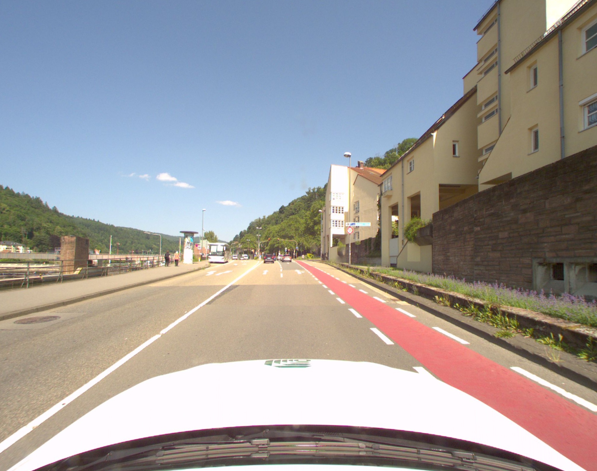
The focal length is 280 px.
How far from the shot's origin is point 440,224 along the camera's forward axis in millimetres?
16305

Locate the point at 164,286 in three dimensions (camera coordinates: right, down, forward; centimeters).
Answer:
(-670, 252, 1369)

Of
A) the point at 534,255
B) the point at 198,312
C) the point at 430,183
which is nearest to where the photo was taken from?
the point at 198,312

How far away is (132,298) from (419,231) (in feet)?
54.6

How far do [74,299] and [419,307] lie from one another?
1076cm

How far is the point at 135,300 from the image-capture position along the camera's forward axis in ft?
30.7

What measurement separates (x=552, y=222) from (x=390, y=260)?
18987mm

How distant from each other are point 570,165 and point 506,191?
7.80ft

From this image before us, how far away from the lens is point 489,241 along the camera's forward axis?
1140cm

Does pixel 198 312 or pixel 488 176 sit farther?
pixel 488 176

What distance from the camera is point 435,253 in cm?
1692

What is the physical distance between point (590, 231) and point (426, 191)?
46.0 feet

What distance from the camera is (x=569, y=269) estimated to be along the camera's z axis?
8.15m

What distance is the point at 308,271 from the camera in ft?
76.2

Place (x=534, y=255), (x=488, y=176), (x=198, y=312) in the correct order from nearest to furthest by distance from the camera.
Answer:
(x=198, y=312) → (x=534, y=255) → (x=488, y=176)

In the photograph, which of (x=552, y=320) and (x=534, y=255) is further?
(x=534, y=255)

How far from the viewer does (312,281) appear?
604 inches

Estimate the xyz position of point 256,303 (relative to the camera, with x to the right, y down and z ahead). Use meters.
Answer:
(-1.29, 2.06, 8.51)

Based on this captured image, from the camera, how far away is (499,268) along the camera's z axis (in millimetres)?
10831

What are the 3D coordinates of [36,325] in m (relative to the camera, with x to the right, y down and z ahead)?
(-6.01, 2.04, 6.10)

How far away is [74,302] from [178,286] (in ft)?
16.6

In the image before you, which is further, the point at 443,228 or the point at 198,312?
the point at 443,228

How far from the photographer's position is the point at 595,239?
7.48 metres
